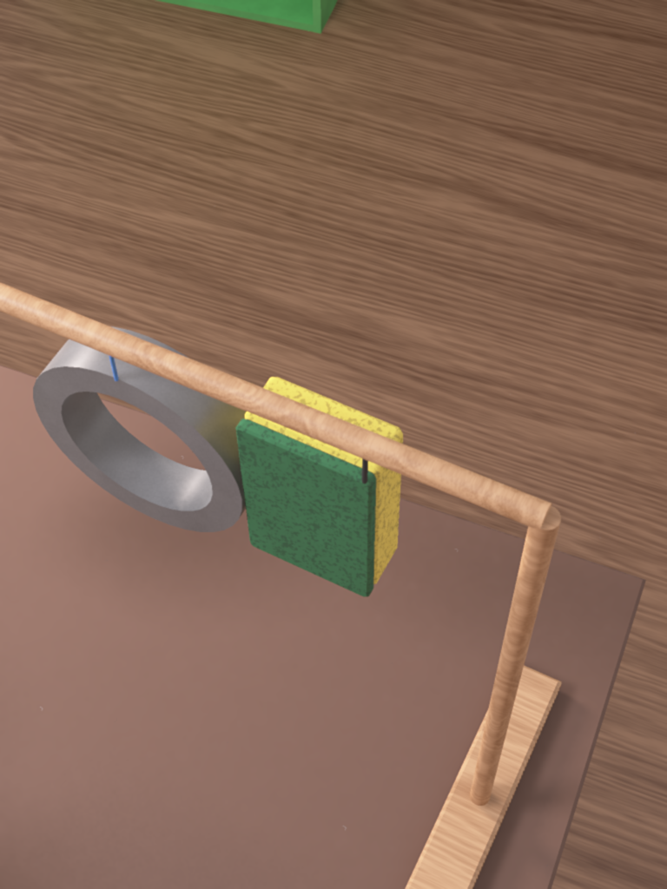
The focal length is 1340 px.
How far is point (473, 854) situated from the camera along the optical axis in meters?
0.68

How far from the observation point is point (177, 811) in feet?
2.32

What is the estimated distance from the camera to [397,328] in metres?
1.93

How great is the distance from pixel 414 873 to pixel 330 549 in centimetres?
21.0

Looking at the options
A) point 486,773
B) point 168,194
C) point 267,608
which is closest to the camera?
point 486,773

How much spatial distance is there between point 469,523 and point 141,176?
143.2 cm

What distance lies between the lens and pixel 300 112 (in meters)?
2.19

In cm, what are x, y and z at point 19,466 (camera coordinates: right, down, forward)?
(-19.4, 1.4, 83.1)

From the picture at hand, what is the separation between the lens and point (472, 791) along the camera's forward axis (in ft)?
2.26

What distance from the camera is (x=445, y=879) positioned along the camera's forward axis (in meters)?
0.67

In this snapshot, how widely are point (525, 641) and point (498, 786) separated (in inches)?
7.48

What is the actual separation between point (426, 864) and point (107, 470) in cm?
25.9

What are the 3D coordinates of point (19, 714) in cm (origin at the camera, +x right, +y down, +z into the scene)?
(-17.3, 14.8, 73.9)

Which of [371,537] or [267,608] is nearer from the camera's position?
[371,537]

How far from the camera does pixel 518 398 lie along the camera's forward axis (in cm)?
185.5

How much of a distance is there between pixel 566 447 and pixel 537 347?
0.570 feet

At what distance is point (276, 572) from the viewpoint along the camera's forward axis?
78.8 cm

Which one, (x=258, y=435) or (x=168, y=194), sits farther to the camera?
(x=168, y=194)

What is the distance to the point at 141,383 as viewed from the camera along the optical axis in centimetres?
53.6

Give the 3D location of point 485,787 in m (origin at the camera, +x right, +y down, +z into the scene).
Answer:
(0.076, 0.172, 0.674)

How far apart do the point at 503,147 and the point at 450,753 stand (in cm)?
156.4

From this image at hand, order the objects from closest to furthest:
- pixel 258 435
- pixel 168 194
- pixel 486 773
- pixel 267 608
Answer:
pixel 258 435 < pixel 486 773 < pixel 267 608 < pixel 168 194
